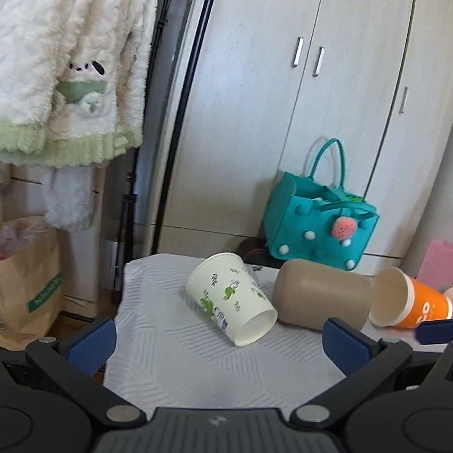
farther one between the teal bag and the orange cup located at (402,302):
the teal bag
distance camera to the tan cup located at (311,292):
0.333 metres
object width the tan cup located at (311,292):
0.074 metres
